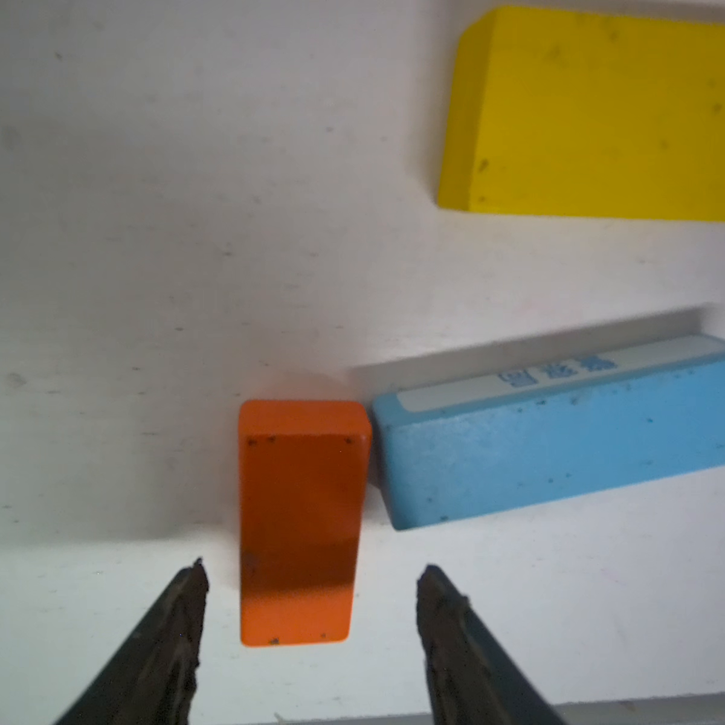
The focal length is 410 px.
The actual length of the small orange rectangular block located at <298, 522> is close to 61 millimetres.
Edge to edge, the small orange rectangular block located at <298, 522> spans 28 millimetres.
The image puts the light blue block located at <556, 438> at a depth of 96 millimetres.
